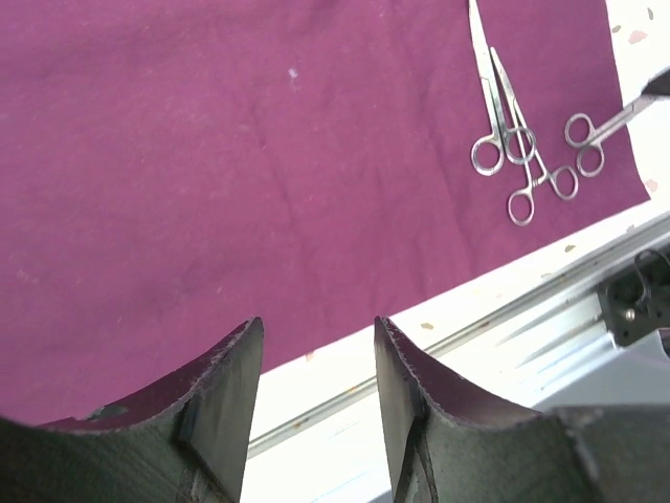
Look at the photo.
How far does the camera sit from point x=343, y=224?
30.6 cm
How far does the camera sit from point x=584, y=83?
33.7 cm
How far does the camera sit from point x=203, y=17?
26.2 cm
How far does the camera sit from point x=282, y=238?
29.7 cm
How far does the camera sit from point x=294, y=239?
29.9 cm
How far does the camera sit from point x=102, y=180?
26.3 cm
